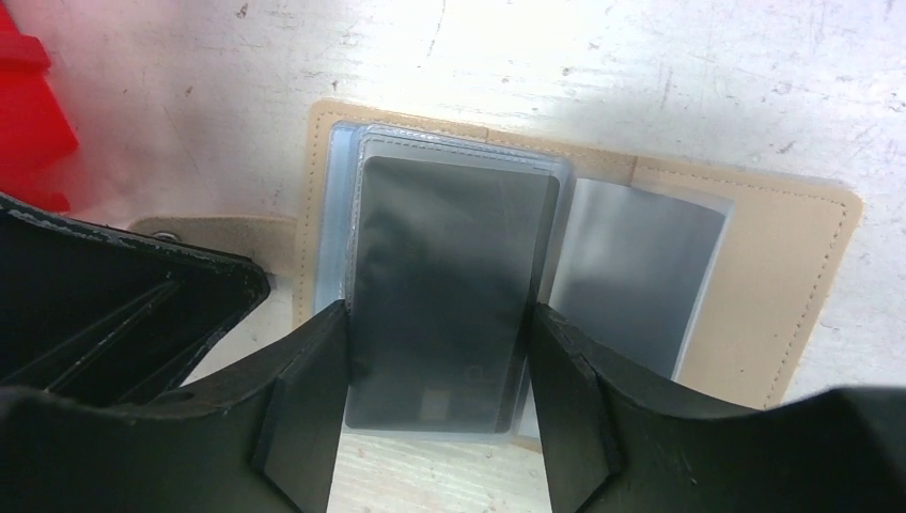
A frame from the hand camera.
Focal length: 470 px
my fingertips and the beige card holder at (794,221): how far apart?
10.6 cm from the fingertips.

